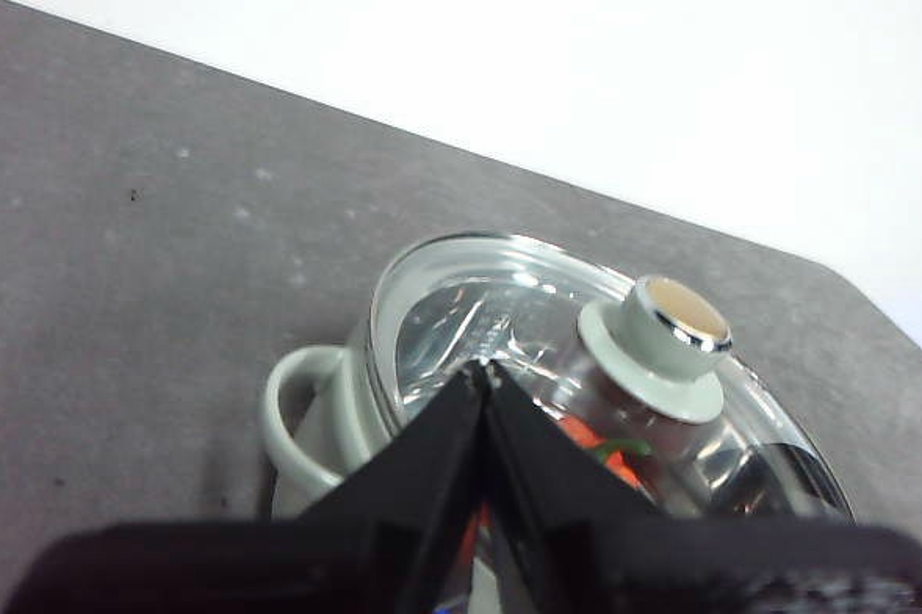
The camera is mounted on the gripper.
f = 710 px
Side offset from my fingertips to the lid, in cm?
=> 6.0 cm to the right to line up with the lid.
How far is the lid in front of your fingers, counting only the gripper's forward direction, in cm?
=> 13.9 cm or so.
